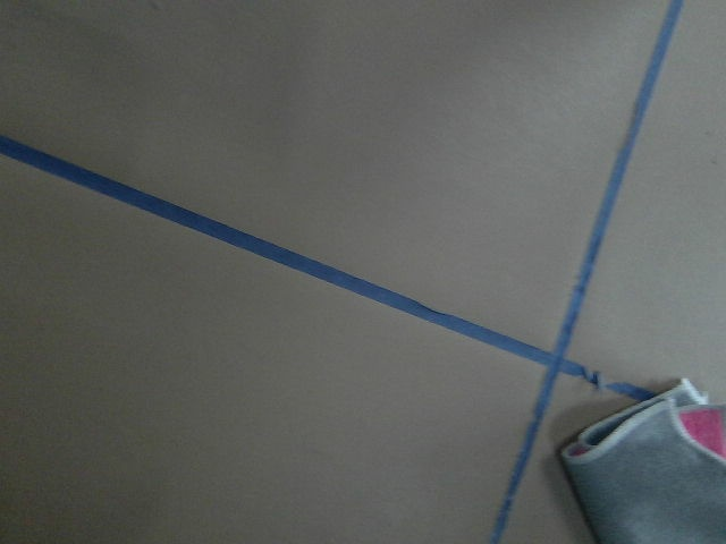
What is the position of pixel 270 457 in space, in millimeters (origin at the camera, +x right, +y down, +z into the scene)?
(-61, 119, 346)

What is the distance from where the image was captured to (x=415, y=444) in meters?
0.365

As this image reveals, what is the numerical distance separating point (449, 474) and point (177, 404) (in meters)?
0.191

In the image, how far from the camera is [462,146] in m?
0.356

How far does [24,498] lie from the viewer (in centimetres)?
31.7

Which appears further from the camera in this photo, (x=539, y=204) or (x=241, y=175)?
(x=539, y=204)

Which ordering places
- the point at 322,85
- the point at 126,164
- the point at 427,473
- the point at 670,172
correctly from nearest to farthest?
the point at 126,164 → the point at 322,85 → the point at 427,473 → the point at 670,172

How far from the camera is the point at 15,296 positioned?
307mm

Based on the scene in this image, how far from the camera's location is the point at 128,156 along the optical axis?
0.314 meters

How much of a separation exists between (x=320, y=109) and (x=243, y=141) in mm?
53

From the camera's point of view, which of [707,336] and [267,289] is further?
[707,336]

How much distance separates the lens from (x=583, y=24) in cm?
36.7

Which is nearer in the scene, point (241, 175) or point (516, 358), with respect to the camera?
point (241, 175)

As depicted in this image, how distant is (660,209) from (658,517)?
9.37 inches

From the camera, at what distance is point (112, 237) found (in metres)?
0.316

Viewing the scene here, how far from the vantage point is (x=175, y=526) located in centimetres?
33.7

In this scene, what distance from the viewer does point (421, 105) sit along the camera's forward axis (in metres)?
0.348

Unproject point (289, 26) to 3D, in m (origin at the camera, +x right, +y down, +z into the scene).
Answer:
(-0.046, -0.154, 0.327)

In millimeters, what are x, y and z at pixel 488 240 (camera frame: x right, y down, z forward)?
(87, -24, 366)

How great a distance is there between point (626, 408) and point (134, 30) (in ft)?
1.390

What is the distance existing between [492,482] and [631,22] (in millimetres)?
344

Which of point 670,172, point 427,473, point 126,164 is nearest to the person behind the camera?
point 126,164

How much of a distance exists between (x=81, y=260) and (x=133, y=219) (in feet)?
0.126
